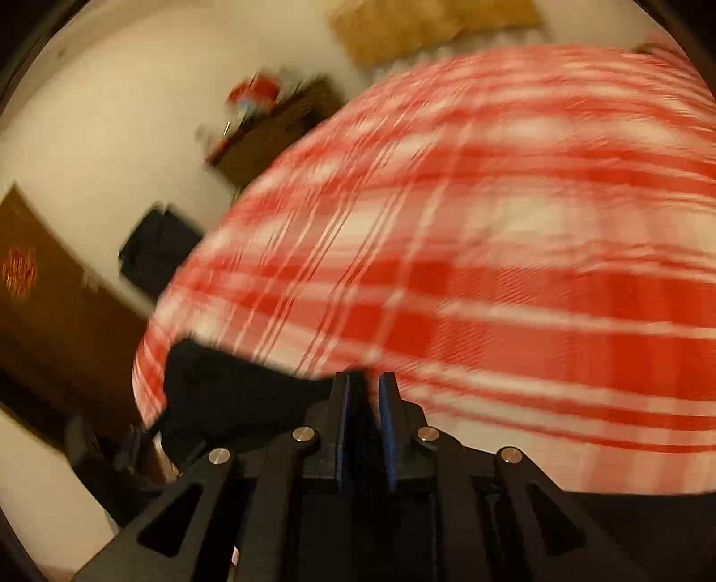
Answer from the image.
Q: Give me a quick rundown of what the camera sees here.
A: A dark two-fingered gripper is over what looks like a bed with a red and white plaid cover, with black fabric lying near the fingertips. Behind it are a pale wall, a brown door-like panel with a reddish decoration, a black object and a dark piece of furniture with things on top. The view is tilted and a bit blurry.
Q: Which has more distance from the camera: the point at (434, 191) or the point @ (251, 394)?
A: the point at (434, 191)
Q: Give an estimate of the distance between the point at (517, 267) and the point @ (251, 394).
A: 8.3 inches
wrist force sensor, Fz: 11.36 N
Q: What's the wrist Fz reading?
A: 11.36 N
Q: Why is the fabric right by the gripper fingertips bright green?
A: It isn't green, it's black.
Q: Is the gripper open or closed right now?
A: It's nearly closed, with only a small gap between the fingertips.
